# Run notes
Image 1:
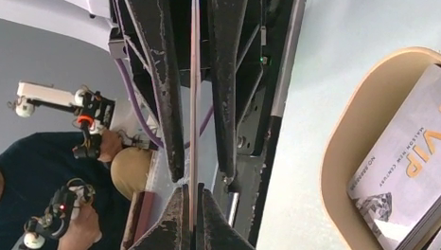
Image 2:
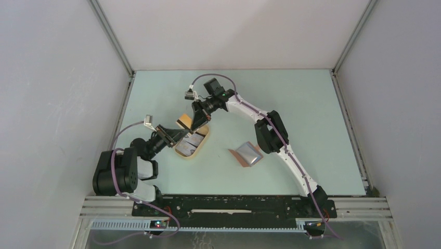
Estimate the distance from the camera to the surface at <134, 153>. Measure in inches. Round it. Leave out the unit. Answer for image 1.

39

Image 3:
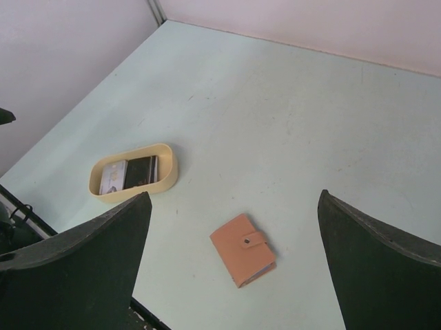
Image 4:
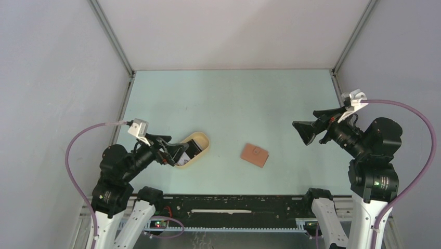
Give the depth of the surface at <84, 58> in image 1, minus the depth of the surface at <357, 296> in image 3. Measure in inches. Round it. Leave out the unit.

80

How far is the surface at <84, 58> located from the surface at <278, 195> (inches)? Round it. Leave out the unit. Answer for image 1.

77

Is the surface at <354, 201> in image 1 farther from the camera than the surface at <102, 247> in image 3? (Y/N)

Y

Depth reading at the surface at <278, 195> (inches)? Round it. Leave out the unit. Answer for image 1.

15

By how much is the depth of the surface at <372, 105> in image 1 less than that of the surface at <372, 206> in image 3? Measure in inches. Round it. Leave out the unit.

11

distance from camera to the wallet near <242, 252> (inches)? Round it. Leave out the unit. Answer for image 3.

20

